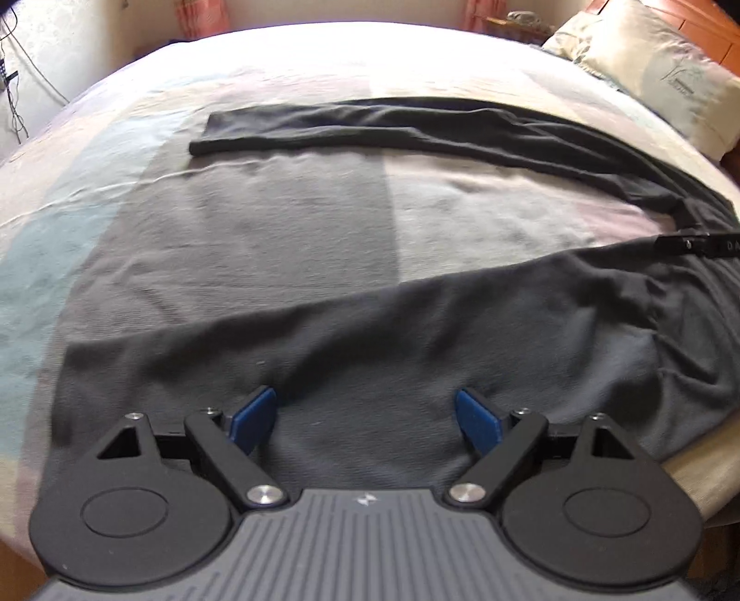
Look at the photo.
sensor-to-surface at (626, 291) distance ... 0.189 m
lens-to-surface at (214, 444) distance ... 0.079 m
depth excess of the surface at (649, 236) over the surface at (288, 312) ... 0.072 m
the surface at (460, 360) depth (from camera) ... 0.168 m
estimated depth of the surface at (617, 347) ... 0.171 m
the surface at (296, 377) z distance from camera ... 0.160 m
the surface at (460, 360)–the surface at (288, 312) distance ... 0.092 m
